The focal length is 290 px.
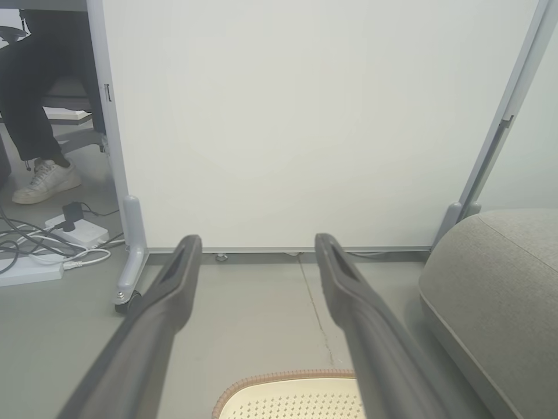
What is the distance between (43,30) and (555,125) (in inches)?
60.63

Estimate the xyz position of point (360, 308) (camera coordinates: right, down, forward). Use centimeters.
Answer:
(1.9, 2.3, 6.8)

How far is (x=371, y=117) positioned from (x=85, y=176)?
4.276 feet

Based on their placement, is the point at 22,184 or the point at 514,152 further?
the point at 22,184

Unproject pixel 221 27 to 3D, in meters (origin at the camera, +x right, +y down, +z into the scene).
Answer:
(-0.111, -0.351, 0.525)

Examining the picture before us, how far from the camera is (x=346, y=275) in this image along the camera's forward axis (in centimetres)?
8.1

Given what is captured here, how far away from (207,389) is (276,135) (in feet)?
1.785

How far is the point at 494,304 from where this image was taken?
491mm

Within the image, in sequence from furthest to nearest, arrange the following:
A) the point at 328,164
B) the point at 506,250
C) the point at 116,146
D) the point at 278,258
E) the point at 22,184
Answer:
the point at 22,184 → the point at 278,258 → the point at 328,164 → the point at 116,146 → the point at 506,250

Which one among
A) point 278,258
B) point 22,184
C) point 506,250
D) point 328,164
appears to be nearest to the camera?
point 506,250

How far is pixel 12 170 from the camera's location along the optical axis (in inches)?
47.74

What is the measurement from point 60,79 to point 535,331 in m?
1.326

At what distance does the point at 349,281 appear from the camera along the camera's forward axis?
76 millimetres

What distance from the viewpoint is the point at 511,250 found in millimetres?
486

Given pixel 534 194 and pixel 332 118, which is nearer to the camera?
pixel 332 118

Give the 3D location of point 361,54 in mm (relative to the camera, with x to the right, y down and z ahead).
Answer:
(175, -331, 604)

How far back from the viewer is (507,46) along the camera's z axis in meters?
0.653

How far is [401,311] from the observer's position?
0.757m

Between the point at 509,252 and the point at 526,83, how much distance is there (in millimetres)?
510

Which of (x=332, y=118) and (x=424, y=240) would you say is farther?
(x=424, y=240)

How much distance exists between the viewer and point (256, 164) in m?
0.691

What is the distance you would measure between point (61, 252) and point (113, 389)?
929mm

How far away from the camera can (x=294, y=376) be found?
0.417m
